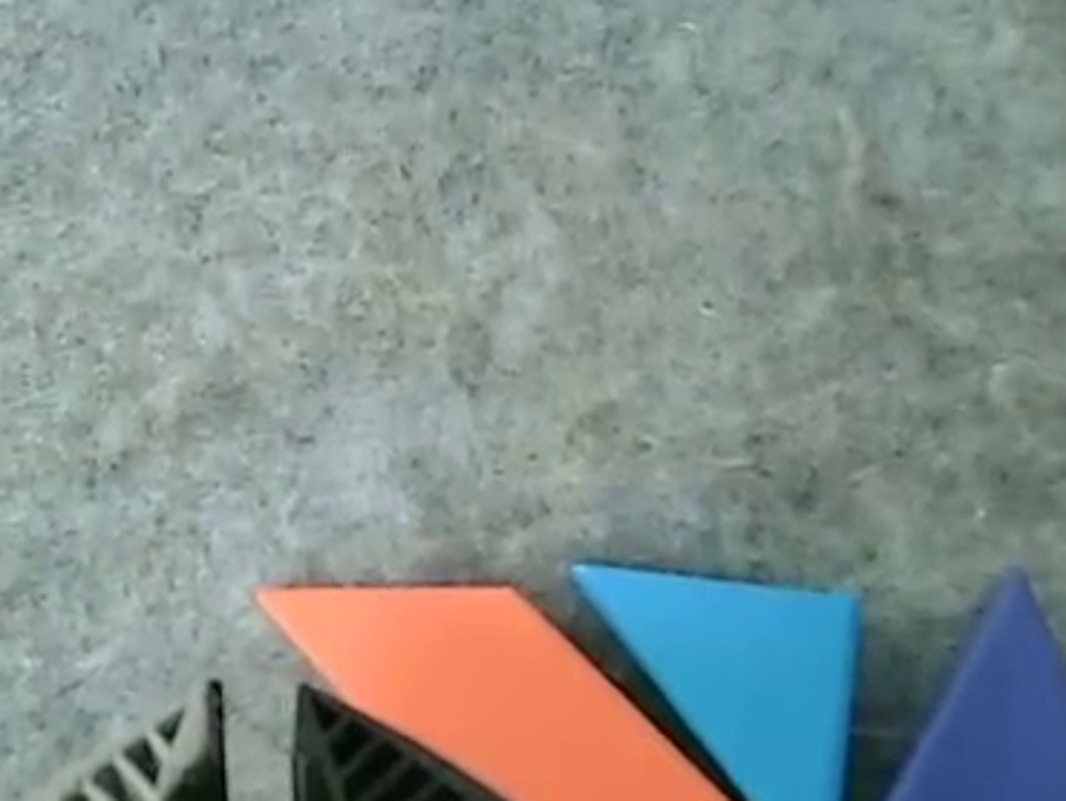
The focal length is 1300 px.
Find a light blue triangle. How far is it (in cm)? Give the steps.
Location: (741, 681)
Edges: (694, 736), (861, 603)
Span in the image = √((861 - 694)² + (736 - 603)²) = 213 px
Actual span ≈ 2.4 cm
Distance = focal length · actual span / span in the image = 1300 · 2.4 / 213 = 14.6 cm
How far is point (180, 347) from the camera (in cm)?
19.1
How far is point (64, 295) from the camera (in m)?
0.199
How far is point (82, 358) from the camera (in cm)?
19.4
